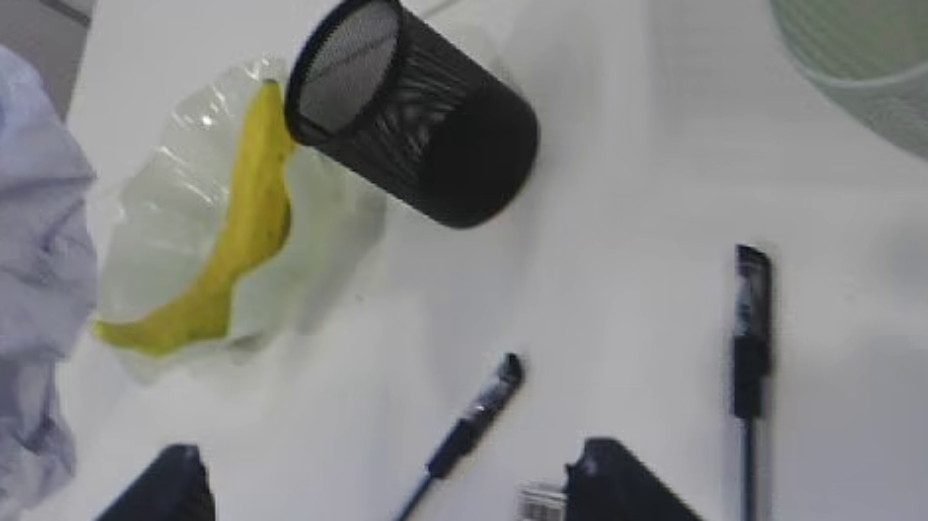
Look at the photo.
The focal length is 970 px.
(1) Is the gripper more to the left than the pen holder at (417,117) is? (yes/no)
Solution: yes
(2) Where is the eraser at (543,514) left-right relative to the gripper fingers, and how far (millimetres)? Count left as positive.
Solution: -71
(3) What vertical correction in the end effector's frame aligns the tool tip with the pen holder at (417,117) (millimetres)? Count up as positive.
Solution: -49
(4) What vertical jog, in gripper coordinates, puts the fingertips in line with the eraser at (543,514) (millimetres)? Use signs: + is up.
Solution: -189
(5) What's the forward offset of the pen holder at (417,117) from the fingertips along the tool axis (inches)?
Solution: 13.2
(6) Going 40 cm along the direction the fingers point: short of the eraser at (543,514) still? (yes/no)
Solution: no
